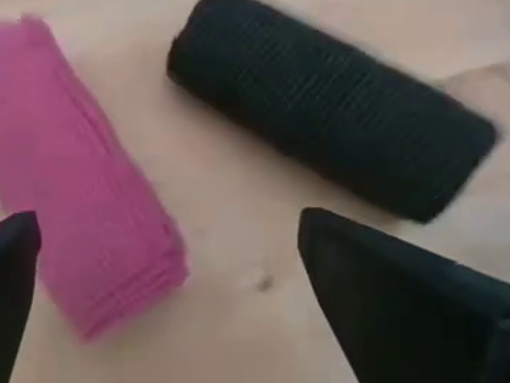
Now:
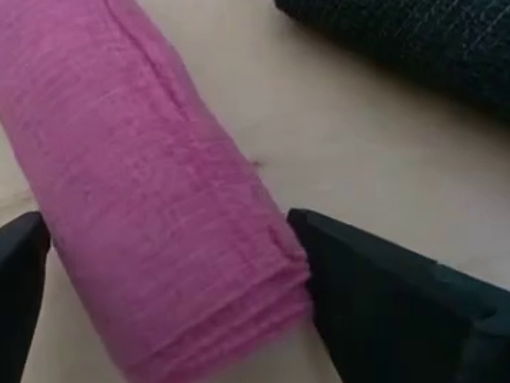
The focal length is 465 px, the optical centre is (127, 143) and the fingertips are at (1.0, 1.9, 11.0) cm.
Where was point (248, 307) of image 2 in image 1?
[150, 273]
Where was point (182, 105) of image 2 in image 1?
[109, 147]
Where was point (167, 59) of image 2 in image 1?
[99, 116]
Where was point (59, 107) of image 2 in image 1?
[24, 146]
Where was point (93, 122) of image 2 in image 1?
[48, 157]
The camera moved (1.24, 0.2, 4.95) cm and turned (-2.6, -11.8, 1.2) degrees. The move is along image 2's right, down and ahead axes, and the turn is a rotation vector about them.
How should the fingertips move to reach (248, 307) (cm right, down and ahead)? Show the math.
In image 1: (150, 273)
Lens distortion: small
Without the rotation = (150, 273) rotated by (2.6, 11.8, -1.2) degrees = (250, 253)
Parallax in y = 253 - 307 = -54 px
Pixels from centre = 253 - 143 = 110 px
Depth = (focal length * move down - pixels from centre * move ahead) / parallax = (465 * 0.2 - 110 * 4.95) / (-54) = (93 - 544.5) / (-54) = -451.5 / (-54) = 8.4 cm
Right of the camera = (x - centre x) * depth / focal length = (248 - 127) * 8.4 / 465 = 2.2 cm
Down from the camera = (y - centre y) * depth / focal length = (307 - 143) * 8.4 / 465 = 3.0 cm
Offset = (right, down, depth) - fingertips = (2.2, 3.0, 8.4) - (1.0, 1.9, 11.0) = (1.2, 1.1, -2.6) cm
Between the fingers? maybe
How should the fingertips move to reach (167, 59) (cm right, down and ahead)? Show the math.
In image 1: (99, 116)
Lens distortion: small
Without the rotation = (99, 116) rotated by (2.6, 11.8, -1.2) degrees = (195, 94)
Parallax in y = 94 - 59 = 35 px
Pixels from centre = 94 - 143 = -49 px
Depth = (focal length * move down - pixels from centre * move ahead) / parallax = (465 * 0.2 - (-49) * 4.95) / 35 = (93 - (-242.55)) / 35 = 335.55 / 35 = 9.6 cm
Right of the camera = (x - centre x) * depth / focal length = (167 - 127) * 9.6 / 465 = 0.8 cm
Down from the camera = (y - centre y) * depth / focal length = (59 - 143) * 9.6 / 465 = -1.7 cm
Offset = (right, down, depth) - fingertips = (0.8, -1.7, 9.6) - (1.0, 1.9, 11.0) = (-0.2, -3.6, -1.4) cm
Between the fingers? no
